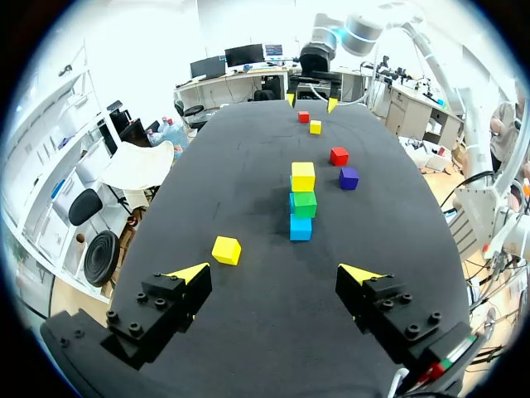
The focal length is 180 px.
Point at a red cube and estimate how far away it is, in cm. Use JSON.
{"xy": [339, 155], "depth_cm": 35.1}
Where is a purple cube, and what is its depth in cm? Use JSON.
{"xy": [349, 177], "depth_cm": 30.3}
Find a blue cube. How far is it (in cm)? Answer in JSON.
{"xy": [301, 225], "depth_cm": 24.6}
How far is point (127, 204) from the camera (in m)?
1.022
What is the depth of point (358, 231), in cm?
26.3
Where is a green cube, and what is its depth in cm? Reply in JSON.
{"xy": [304, 199], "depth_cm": 23.8}
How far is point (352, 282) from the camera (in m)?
0.079
